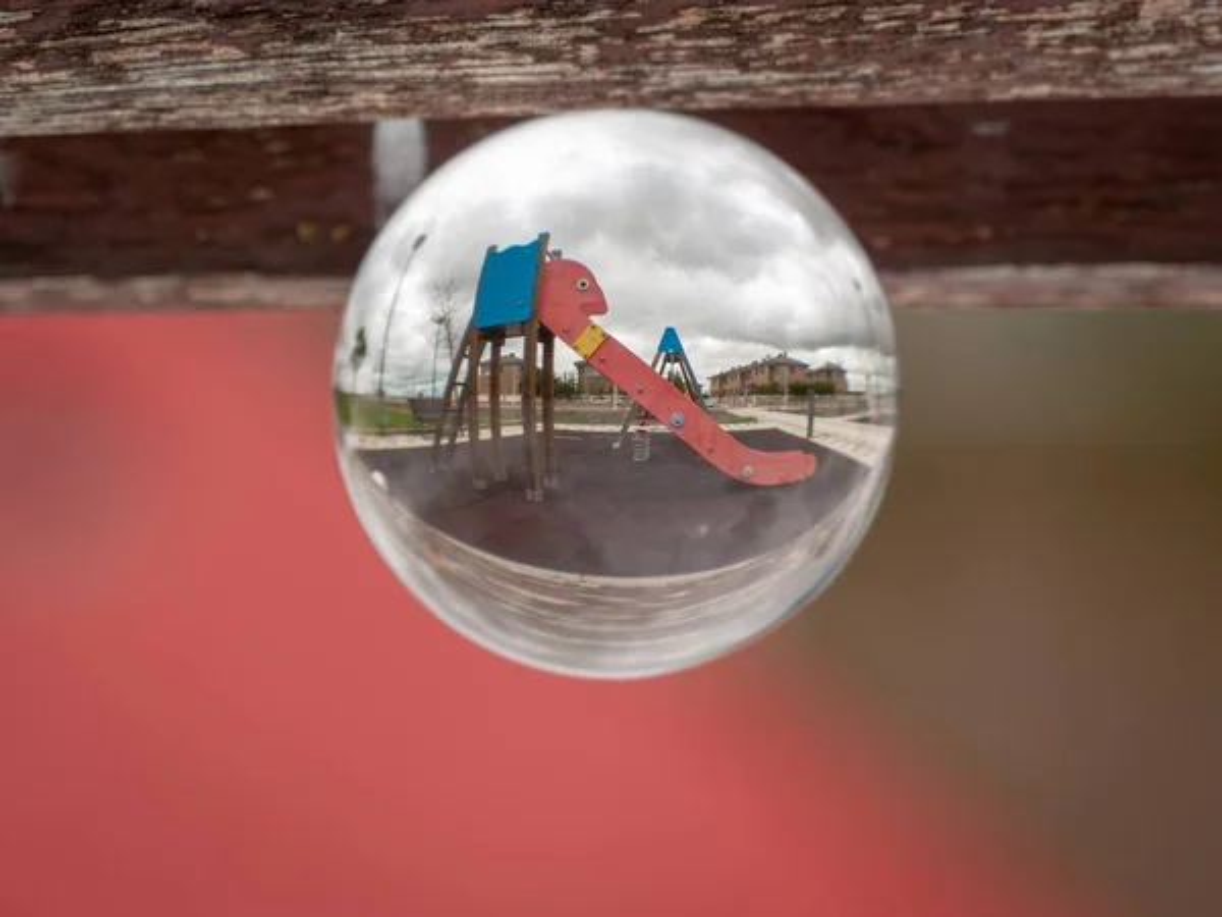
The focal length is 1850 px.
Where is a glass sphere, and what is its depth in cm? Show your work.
Position in the image: (616, 392)
Endpoints: (502, 653), (730, 135)
Apparent size = sqrt((730 - 502)^2 + (653 - 135)^2) = 566 px
Actual size: about 8.0 cm
Distance from the camera = focal length * actual size / apparent size = 1850 * 8.0 / 566 = 26.1 cm
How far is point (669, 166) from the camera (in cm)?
26.3
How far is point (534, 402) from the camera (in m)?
0.253
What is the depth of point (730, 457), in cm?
25.7
